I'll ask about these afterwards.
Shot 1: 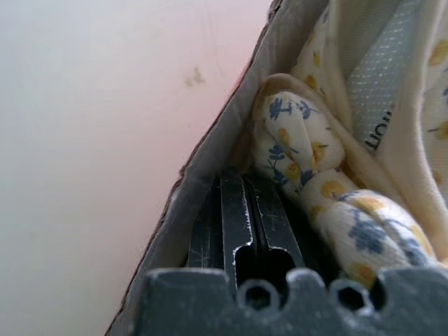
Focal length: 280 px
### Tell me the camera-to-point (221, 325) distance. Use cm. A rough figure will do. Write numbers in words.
four centimetres

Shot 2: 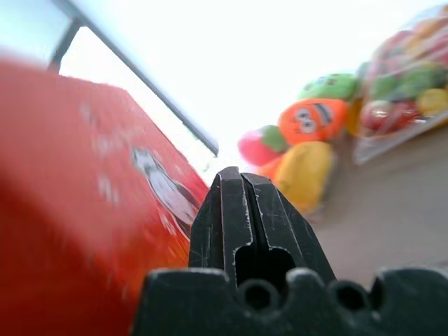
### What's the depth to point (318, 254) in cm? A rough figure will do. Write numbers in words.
six centimetres

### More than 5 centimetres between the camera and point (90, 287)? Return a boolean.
true

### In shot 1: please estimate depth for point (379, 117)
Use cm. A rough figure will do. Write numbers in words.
seven centimetres

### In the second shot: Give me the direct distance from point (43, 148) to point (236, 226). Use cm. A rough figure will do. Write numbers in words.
eight centimetres

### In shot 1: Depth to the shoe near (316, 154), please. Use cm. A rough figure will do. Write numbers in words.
seven centimetres

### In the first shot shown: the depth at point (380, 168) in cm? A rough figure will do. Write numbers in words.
six centimetres

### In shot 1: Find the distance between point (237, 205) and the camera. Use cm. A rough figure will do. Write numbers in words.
seven centimetres

